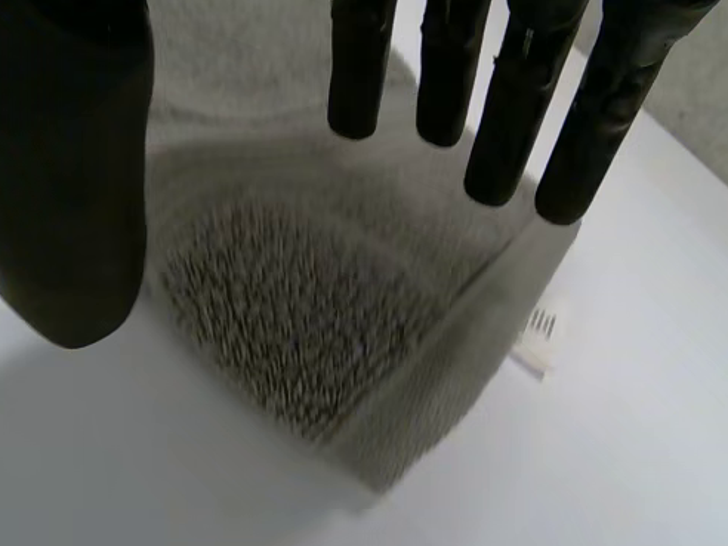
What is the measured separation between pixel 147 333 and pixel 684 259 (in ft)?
1.112

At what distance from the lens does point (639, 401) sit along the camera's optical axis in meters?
0.238

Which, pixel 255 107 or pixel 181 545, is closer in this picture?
pixel 181 545

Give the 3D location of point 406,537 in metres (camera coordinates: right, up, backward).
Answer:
(0.011, -0.069, -0.149)

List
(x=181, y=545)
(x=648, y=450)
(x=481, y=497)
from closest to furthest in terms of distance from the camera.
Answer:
1. (x=181, y=545)
2. (x=481, y=497)
3. (x=648, y=450)

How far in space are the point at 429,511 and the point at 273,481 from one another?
0.151 feet

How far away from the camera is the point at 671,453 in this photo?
0.227 m

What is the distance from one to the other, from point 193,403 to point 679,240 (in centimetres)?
35.3

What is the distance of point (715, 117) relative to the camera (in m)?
0.544

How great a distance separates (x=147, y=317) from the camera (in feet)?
0.494

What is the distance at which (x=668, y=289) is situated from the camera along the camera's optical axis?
1.063 feet

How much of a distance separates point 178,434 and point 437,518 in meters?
0.073

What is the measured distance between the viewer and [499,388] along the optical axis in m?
0.201

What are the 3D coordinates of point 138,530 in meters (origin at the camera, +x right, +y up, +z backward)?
(-0.047, -0.054, -0.119)

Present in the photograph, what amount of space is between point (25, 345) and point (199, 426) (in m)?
0.043

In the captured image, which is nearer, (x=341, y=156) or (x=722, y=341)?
(x=341, y=156)

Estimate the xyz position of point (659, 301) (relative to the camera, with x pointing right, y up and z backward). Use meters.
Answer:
(0.155, -0.015, -0.308)

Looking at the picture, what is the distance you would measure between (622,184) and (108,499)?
14.90 inches

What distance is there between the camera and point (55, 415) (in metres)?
0.124

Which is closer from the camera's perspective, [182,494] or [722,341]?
[182,494]

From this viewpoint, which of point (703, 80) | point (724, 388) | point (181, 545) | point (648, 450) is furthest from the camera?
point (703, 80)

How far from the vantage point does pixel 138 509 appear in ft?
0.398

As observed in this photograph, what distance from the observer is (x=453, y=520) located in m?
0.159
